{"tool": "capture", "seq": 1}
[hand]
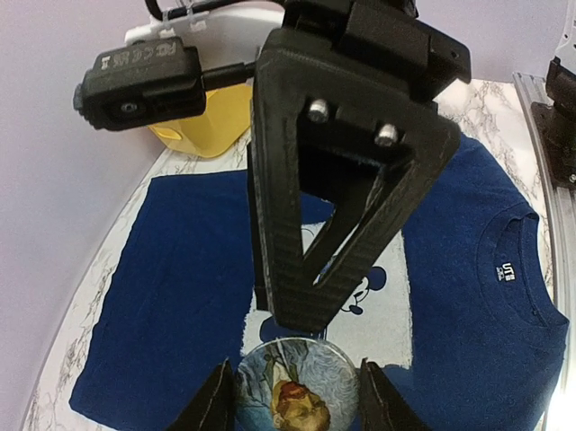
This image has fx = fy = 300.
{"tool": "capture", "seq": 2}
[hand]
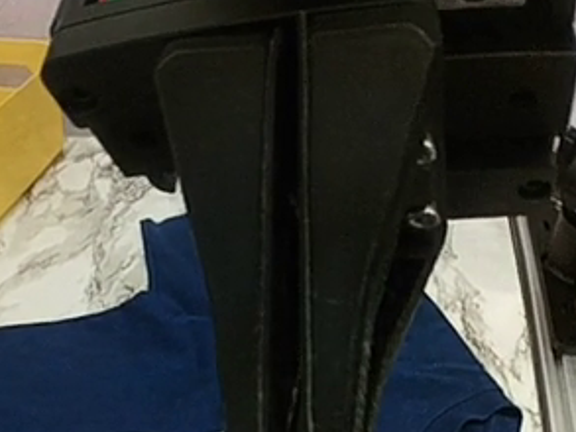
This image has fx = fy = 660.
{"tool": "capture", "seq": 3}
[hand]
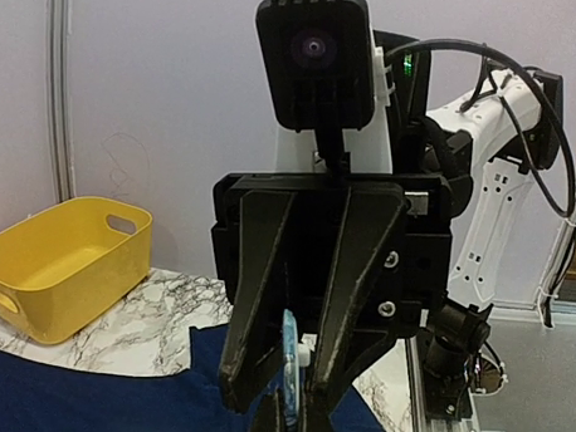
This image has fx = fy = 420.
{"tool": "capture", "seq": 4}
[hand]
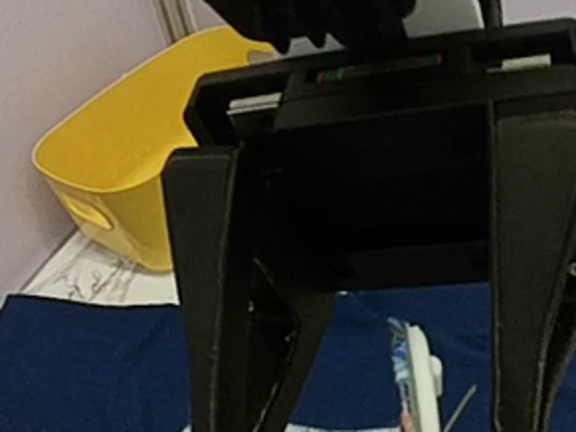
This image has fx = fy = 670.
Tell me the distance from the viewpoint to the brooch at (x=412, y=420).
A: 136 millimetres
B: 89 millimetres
B
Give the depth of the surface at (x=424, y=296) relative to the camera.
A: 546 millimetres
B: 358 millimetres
A
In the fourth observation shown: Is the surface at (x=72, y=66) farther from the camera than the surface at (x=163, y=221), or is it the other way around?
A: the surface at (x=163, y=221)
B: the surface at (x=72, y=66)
B
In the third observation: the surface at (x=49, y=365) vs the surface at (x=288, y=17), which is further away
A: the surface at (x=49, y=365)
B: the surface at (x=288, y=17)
A
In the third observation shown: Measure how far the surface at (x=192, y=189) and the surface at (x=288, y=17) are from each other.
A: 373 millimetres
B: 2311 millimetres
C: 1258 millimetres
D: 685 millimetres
D
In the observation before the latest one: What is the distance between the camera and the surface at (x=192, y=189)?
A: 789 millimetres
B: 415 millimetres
A
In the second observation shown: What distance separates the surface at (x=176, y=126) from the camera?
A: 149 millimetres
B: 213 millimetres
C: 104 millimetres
C
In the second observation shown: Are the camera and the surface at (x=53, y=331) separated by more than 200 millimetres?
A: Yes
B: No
A
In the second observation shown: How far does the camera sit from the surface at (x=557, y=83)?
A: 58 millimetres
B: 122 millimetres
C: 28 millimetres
B
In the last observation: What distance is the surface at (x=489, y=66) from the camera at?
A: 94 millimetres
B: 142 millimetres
B
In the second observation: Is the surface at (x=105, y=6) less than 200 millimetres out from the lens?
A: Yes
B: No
A
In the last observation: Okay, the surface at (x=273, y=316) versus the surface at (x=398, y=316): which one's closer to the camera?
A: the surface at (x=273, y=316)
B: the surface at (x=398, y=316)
A
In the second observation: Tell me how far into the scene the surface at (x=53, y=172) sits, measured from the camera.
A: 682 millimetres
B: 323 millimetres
A
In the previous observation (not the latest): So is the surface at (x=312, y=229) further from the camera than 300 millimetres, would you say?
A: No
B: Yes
A
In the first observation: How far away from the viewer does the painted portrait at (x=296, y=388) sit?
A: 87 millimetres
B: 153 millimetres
A
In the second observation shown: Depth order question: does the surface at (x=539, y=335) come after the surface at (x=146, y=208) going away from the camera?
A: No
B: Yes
A
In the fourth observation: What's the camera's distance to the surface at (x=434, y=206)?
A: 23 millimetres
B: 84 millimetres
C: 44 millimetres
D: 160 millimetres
D
